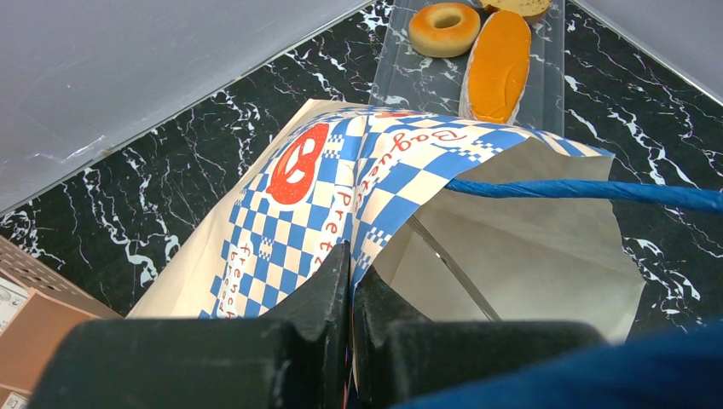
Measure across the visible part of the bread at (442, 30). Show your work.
Physical size ≈ 9.5 cm
Endpoints: (409, 30), (479, 30)
Size in the image = 479 - 409 = 70 px
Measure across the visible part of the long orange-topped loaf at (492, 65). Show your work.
Physical size ≈ 7.1 cm
Endpoints: (469, 60), (527, 74)
Size in the image = √((527 - 469)² + (74 - 60)²) = 60 px
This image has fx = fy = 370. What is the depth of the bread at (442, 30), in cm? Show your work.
Depth = focal length × physical size / size in the image = 370 × 9.5 / 70 = 50.2 cm
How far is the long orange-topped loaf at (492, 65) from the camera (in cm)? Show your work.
Depth = focal length × physical size / size in the image = 370 × 7.1 / 60 = 43.8 cm
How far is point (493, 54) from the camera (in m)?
0.46
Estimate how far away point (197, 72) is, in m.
0.53
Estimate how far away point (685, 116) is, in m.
0.46
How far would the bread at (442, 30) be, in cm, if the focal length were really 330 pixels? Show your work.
Depth = focal length × physical size / size in the image = 330 × 9.5 / 70 = 44.8 cm
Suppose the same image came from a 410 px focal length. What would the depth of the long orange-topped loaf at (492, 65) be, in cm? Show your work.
Depth = focal length × physical size / size in the image = 410 × 7.1 / 60 = 48.5 cm
